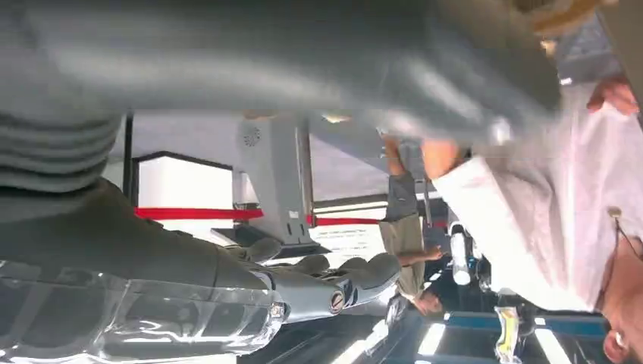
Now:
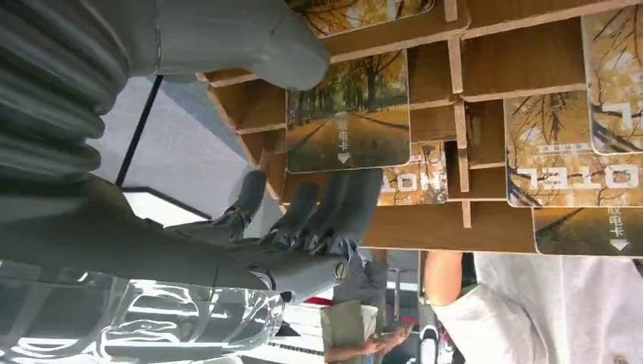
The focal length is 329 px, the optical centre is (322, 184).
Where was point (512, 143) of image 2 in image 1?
out of view
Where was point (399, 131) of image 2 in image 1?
out of view
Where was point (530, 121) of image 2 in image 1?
out of view
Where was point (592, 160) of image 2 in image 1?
out of view
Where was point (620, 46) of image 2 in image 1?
out of view
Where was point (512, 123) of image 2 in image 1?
out of view
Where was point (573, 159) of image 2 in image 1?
out of view
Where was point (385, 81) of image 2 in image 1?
out of view
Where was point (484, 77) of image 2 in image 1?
out of view
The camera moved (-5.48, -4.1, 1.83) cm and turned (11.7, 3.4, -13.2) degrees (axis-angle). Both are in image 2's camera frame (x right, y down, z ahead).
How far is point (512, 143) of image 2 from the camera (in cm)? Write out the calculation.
Match in image 1: out of view, so can't triangulate
Estimated depth ≈ 12.7 cm
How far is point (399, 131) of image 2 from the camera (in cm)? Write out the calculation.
Match in image 1: out of view, so can't triangulate
Estimated depth ≈ 12.3 cm
